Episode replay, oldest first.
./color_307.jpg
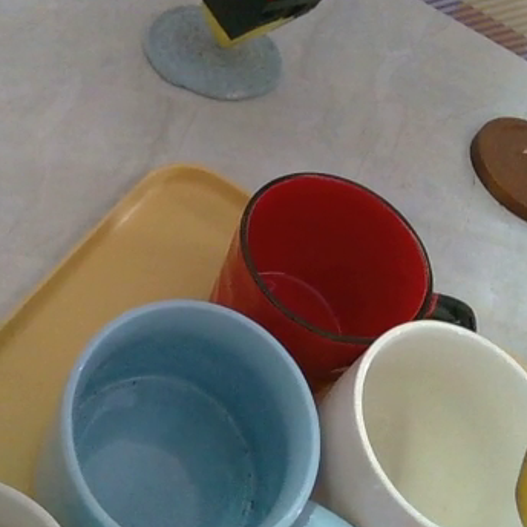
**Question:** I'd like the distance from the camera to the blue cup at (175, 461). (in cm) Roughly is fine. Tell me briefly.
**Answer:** Roughly 27 cm from the viewpoint.

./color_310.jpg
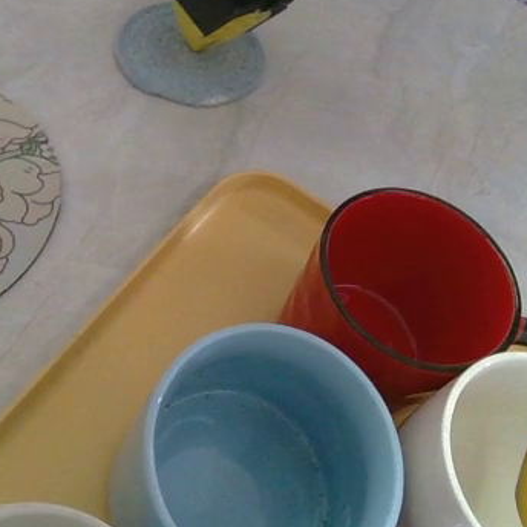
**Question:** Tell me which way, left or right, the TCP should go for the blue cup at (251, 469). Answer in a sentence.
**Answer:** I'd say right.

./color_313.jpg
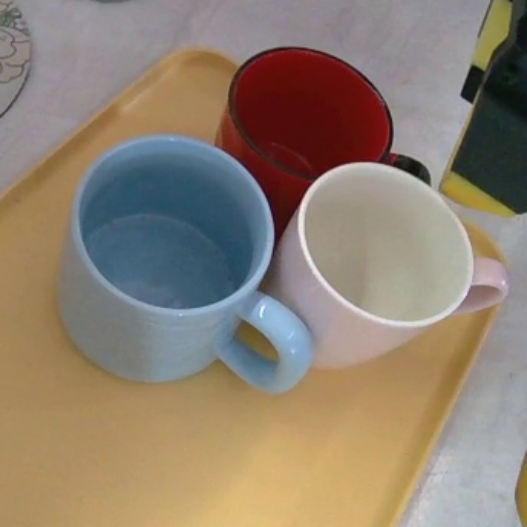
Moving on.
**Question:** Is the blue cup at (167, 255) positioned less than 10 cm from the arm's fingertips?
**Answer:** no

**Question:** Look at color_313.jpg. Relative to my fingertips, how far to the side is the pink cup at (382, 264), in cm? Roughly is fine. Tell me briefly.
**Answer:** 9 cm right or so.

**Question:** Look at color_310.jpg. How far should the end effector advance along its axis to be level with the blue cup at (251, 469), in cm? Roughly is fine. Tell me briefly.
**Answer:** Close to 13 cm.

